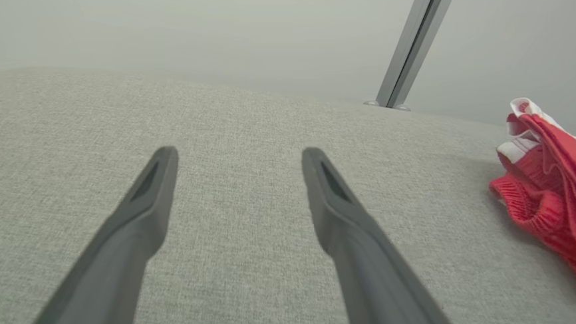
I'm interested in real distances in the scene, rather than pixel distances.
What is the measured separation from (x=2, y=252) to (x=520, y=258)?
330 millimetres

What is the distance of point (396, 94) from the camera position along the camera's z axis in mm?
735

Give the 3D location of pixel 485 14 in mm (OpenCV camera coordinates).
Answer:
(369, -278, 628)

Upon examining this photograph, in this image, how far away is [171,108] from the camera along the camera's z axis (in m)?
0.325

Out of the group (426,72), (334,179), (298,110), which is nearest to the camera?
(334,179)

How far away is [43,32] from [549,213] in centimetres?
85.3

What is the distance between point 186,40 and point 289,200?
1.728ft

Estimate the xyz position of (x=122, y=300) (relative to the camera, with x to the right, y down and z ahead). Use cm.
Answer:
(-3.3, 2.8, 6.4)

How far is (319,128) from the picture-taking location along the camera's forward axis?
340 mm

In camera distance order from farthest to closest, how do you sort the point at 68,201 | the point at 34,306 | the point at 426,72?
the point at 426,72 > the point at 68,201 > the point at 34,306

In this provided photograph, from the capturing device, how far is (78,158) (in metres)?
0.239

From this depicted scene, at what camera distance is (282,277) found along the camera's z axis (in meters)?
0.196

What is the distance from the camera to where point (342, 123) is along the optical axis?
0.362m

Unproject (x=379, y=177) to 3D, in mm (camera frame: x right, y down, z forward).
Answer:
(76, 13, 287)

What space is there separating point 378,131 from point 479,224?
0.132 meters

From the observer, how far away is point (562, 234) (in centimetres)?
23.7

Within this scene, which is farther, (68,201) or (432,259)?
(432,259)

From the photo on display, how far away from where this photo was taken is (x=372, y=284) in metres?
0.068

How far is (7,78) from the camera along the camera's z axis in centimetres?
34.1

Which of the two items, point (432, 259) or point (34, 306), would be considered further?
point (432, 259)

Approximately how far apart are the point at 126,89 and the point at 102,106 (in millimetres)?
52

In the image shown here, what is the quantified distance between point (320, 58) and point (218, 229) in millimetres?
536

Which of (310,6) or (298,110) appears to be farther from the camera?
(310,6)
